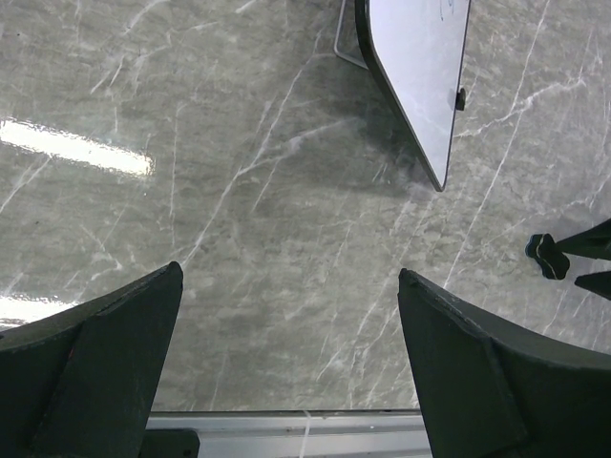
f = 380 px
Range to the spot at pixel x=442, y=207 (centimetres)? 45.9 centimetres, roughly.
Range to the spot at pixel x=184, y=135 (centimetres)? 32.5 centimetres, roughly.
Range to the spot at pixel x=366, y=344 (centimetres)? 41.2 centimetres, roughly.
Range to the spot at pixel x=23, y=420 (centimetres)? 6.7 centimetres, roughly.
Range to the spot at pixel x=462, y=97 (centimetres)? 43.2 centimetres, roughly.
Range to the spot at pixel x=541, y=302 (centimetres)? 54.9 centimetres, roughly.
